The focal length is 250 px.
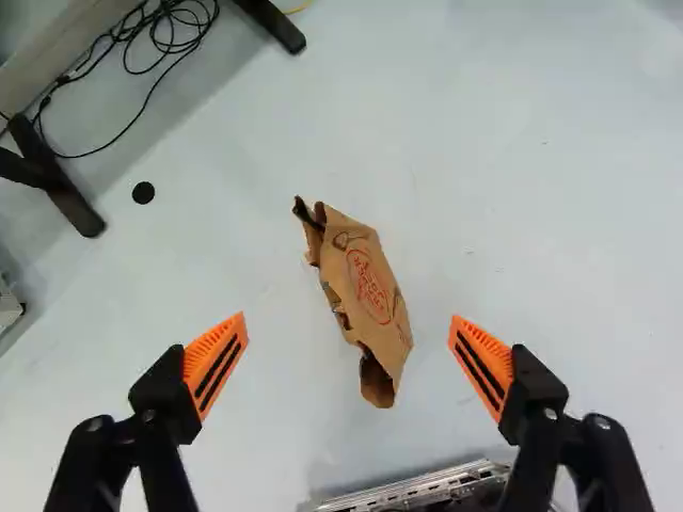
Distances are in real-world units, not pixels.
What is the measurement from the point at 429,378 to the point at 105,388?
0.934m

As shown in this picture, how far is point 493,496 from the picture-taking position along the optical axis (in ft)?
1.942

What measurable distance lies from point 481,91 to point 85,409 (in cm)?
154.2

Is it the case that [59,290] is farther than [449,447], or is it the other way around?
[59,290]

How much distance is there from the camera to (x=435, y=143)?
78.8cm

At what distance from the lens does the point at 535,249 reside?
73.6 cm

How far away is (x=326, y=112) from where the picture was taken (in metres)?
0.817

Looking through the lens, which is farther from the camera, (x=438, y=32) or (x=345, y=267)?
(x=438, y=32)

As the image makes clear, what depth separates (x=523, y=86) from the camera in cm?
80.0

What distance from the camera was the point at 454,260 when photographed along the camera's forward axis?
0.741 metres

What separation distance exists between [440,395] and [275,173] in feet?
2.649

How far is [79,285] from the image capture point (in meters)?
0.773

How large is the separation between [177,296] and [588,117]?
1375 millimetres

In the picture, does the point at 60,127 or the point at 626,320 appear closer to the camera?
the point at 626,320

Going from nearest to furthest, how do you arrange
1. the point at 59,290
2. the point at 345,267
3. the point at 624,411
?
the point at 345,267 < the point at 624,411 < the point at 59,290

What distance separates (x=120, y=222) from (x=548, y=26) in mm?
1547

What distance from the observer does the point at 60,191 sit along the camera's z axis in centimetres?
74.8

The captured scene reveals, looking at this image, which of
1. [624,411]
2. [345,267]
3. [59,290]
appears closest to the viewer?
[345,267]

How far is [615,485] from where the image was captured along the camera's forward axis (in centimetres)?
7.7

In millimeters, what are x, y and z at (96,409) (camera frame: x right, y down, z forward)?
(-738, 418, 722)

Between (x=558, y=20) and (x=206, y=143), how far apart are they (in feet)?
4.112

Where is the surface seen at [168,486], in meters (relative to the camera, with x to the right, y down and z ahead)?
(-0.059, 0.072, 0.080)

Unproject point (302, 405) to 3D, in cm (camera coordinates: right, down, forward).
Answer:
(-13.2, 38.7, 70.3)
